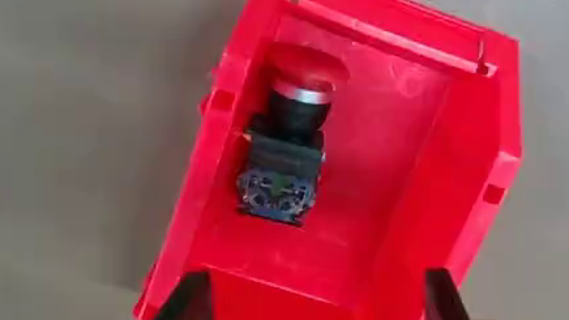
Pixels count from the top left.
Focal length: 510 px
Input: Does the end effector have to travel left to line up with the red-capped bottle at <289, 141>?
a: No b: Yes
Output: b
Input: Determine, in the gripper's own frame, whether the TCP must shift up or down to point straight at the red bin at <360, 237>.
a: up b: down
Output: b
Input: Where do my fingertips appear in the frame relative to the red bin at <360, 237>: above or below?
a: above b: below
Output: b
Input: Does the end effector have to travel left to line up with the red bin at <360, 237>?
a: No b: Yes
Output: a
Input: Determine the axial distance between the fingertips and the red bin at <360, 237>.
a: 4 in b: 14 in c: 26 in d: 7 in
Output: a
